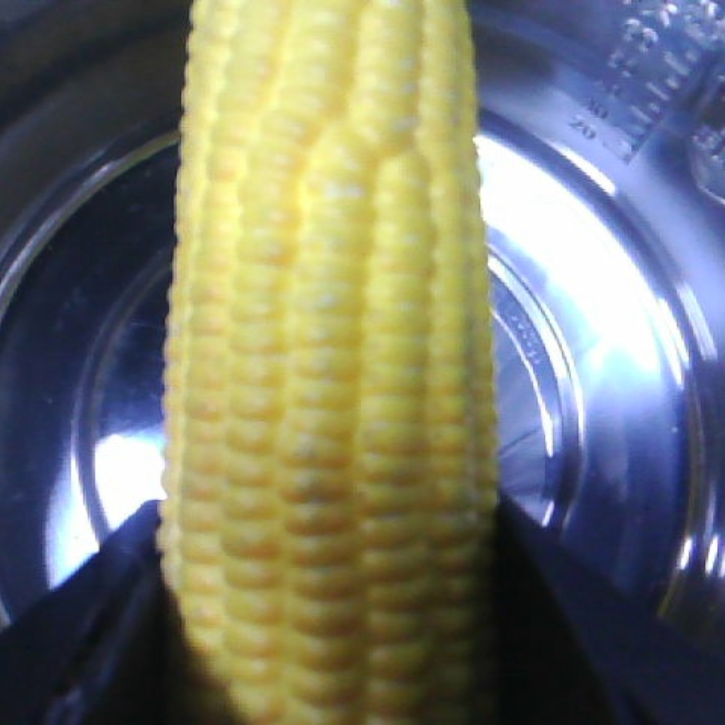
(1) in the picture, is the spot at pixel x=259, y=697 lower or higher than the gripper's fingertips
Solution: lower
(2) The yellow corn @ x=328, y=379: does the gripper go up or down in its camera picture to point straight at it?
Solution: up
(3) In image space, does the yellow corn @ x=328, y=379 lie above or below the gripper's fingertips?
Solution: above
